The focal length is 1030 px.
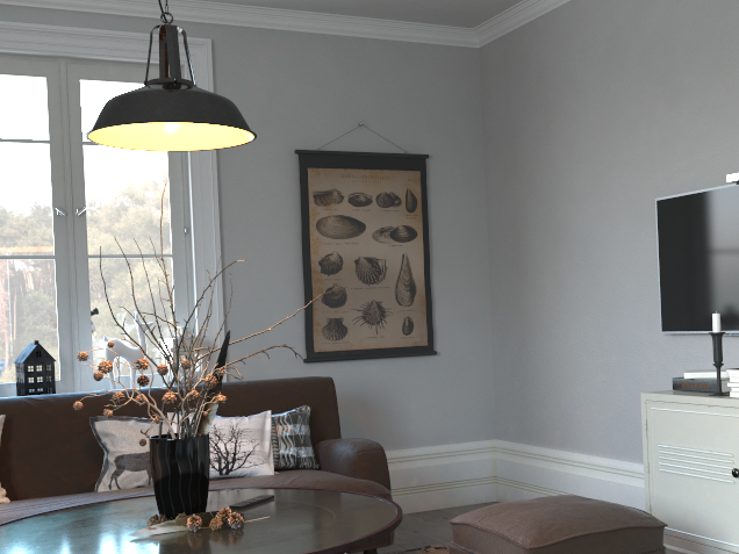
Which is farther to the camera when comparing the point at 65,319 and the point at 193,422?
the point at 65,319

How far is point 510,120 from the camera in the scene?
5.77 meters

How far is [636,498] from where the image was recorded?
15.4 feet

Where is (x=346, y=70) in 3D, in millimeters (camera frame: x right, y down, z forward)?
(-120, -1132, 5736)

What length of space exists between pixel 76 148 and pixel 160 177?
0.43 metres

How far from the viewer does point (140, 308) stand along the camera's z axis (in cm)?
527

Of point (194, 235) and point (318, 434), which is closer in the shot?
point (318, 434)

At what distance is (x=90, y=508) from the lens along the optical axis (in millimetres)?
3546

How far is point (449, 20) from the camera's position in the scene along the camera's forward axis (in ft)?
19.0

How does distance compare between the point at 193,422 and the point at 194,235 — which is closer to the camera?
the point at 193,422

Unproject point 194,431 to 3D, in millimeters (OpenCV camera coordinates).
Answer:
(-532, 473, 3175)

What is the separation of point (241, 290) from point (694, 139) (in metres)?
2.41

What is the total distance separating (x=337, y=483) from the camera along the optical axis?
4.23m

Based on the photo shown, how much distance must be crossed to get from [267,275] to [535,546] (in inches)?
110

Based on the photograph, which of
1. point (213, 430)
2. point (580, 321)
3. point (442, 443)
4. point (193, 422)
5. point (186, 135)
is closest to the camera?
point (193, 422)

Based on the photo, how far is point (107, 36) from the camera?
5208 mm

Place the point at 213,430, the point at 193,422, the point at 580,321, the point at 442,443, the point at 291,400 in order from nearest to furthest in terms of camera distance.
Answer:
1. the point at 193,422
2. the point at 213,430
3. the point at 291,400
4. the point at 580,321
5. the point at 442,443

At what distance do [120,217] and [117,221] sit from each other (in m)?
0.02

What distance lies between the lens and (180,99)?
9.89ft

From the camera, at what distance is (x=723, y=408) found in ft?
11.5

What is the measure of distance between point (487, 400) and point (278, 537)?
323 centimetres

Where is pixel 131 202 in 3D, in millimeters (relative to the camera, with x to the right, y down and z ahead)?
(-1184, -369, 5282)

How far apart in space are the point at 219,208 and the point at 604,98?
2.03 meters
